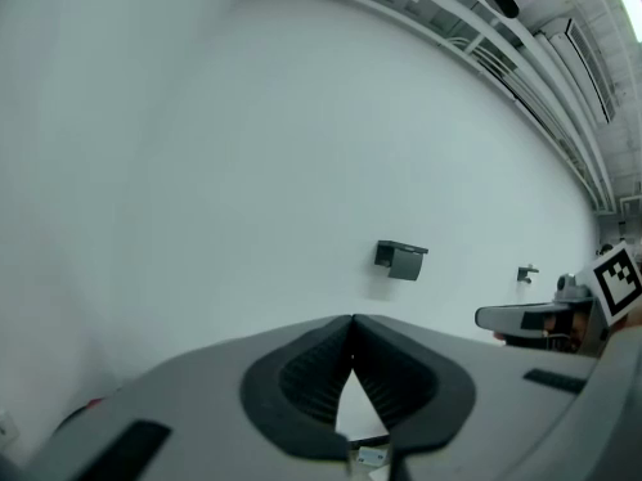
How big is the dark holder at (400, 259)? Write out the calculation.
Actual span ≈ 18.0 cm
Opposite edges: (375, 255), (421, 266)
Apparent span = sqrt((421 - 375)^2 + (266 - 255)^2) = 47 px
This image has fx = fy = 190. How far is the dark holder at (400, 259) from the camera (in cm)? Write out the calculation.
Depth = focal length * actual span / apparent span = 190 * 18.0 / 47 = 72.8 cm
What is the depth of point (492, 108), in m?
1.117
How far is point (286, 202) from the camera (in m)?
0.662
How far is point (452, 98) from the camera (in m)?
0.979
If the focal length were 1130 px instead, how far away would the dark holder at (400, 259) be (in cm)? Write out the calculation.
Depth = focal length * actual span / apparent span = 1130 * 18.0 / 47 = 432.8 cm
